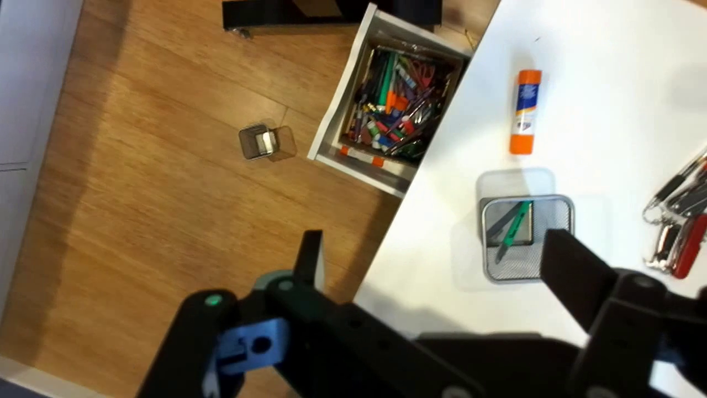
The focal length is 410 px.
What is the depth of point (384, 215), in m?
1.353
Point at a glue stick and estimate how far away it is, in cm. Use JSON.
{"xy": [526, 112], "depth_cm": 51.3}
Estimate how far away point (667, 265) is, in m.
0.543
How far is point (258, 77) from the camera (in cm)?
131.5
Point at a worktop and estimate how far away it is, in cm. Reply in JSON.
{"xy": [474, 137], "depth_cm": 54.9}
